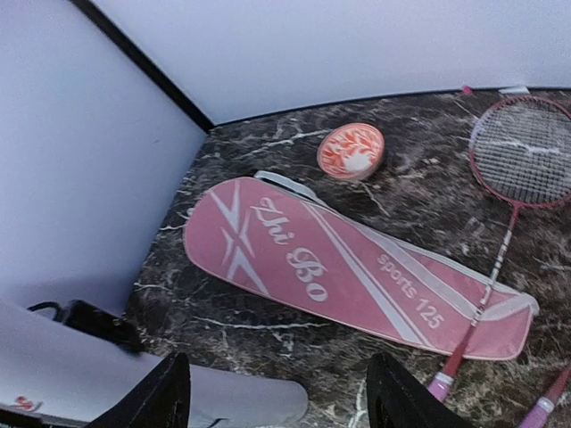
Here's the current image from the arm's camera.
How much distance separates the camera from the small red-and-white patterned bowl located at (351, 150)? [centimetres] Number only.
53.2
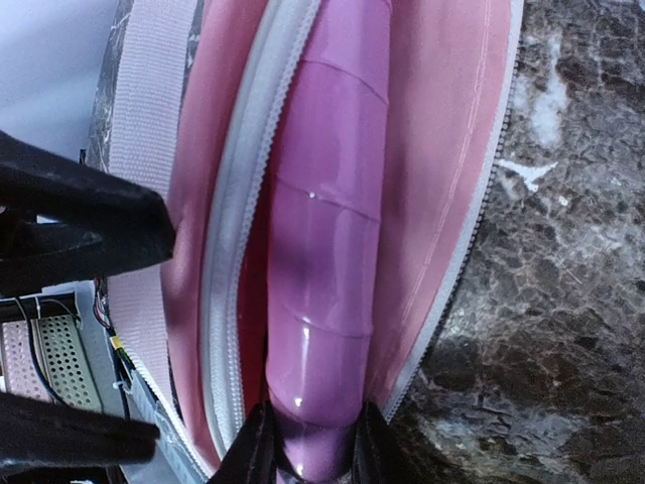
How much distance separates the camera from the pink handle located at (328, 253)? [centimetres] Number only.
7.1
